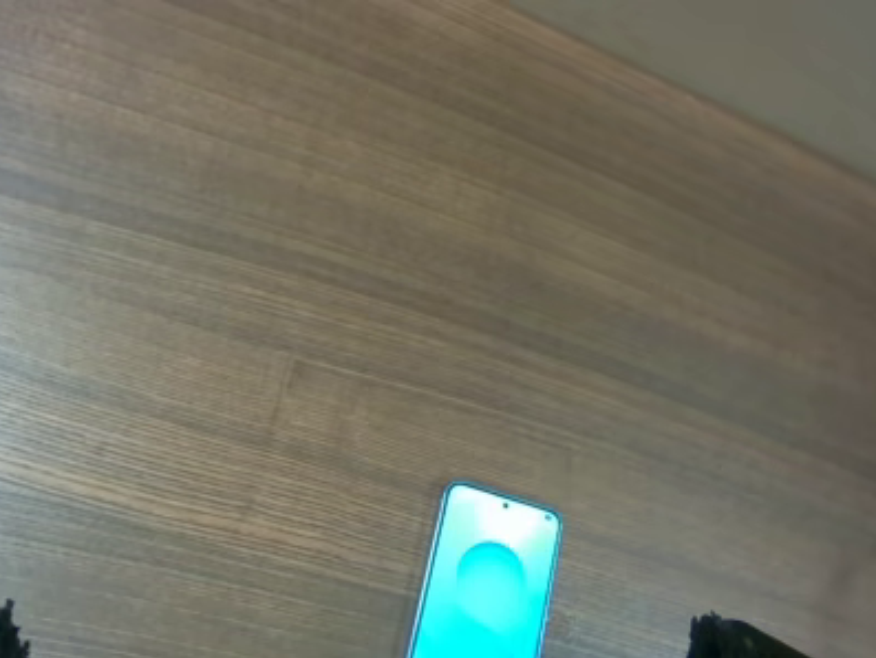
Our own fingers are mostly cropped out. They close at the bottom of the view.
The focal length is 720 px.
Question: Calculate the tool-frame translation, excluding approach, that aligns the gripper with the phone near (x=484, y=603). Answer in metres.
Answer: Right by 0.060 m / down by 0.190 m.

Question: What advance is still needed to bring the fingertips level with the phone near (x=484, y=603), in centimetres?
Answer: About 22.0 cm.

